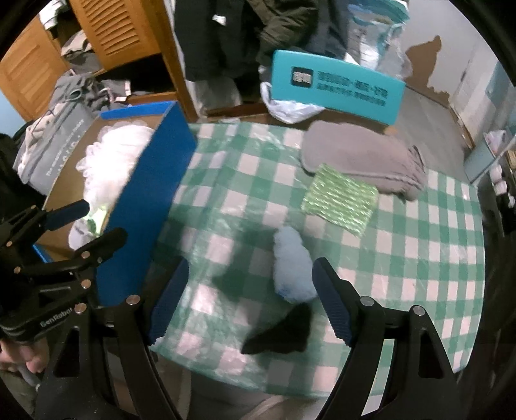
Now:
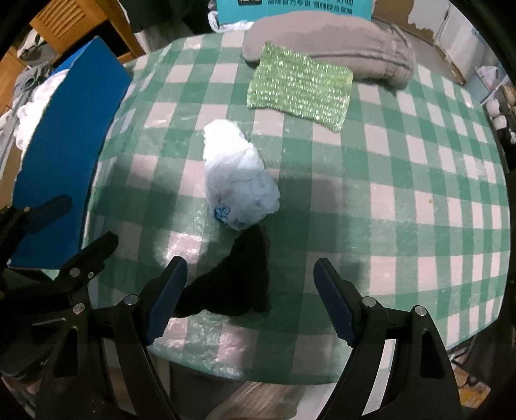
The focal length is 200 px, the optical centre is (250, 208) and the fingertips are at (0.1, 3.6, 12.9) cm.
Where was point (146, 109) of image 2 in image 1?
[222, 193]
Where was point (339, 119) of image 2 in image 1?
[362, 228]
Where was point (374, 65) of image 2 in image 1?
[395, 185]
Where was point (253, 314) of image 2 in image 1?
[295, 353]
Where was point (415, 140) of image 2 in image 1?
[412, 240]
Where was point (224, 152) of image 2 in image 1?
[290, 253]
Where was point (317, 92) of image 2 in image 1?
[351, 207]
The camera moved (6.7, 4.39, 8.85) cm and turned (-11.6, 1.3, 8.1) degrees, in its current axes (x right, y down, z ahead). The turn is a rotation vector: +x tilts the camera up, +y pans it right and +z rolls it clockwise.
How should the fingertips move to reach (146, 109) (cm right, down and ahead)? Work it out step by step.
Match in image 1: (222, 193)
Lens distortion: too large to triangulate
Estimated depth ≈ 18.9 cm
Right of the camera ≈ -12.1 cm
Down from the camera ≈ -11.6 cm
Offset = (right, down, depth) − fingertips = (-12.1, -11.6, 18.9) − (0.1, 3.6, 12.9) = (-12.2, -15.2, 6.0) cm
If I closed now, would that point be between the fingertips? no
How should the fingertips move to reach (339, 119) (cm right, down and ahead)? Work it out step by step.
Match in image 1: (362, 228)
Lens distortion: too large to triangulate
Estimated depth ≈ 17.6 cm
Right of the camera ≈ 9.3 cm
Down from the camera ≈ -9.2 cm
Offset = (right, down, depth) − fingertips = (9.3, -9.2, 17.6) − (0.1, 3.6, 12.9) = (9.2, -12.8, 4.7) cm
If I closed now, would that point be between the fingertips? no
